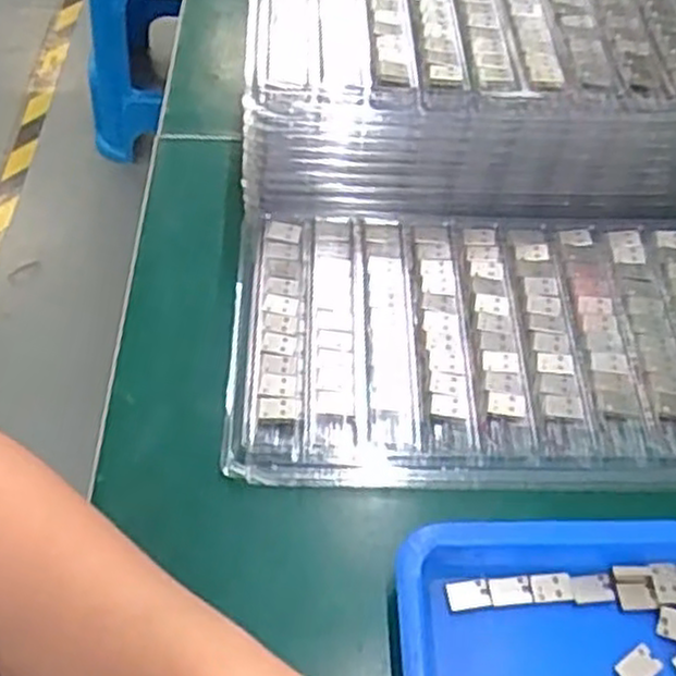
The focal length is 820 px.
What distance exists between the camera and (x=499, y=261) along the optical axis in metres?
0.459

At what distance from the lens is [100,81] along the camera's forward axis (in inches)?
64.06

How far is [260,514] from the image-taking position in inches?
15.77

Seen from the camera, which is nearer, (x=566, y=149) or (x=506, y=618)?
(x=506, y=618)

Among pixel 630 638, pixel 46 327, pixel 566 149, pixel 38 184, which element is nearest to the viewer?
pixel 630 638

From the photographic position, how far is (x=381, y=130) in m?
0.434

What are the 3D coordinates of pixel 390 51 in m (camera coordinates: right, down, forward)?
(0.029, -0.161, 0.456)

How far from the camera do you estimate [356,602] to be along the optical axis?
408 millimetres

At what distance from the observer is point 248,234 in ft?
1.547

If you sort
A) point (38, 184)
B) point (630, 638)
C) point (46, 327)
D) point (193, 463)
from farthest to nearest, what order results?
point (38, 184)
point (46, 327)
point (193, 463)
point (630, 638)

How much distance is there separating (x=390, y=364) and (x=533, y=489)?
0.303ft

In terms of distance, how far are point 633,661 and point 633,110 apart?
279 millimetres

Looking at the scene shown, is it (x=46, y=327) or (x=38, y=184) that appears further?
(x=38, y=184)

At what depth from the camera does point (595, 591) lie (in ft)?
1.178

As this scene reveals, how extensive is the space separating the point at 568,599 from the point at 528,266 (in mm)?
183

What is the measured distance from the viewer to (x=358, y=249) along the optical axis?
0.463 metres

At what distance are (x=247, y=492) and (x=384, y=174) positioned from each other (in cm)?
19.3

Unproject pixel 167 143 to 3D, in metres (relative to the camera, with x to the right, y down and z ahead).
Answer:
(-0.111, -0.127, 0.533)

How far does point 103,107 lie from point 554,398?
1.449 meters

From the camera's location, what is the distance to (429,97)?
42.9 cm

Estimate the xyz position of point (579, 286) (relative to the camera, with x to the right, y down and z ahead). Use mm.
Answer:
(133, -28, 449)

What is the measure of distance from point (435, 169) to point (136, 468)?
0.751 ft

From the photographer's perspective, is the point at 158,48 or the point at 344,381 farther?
the point at 158,48
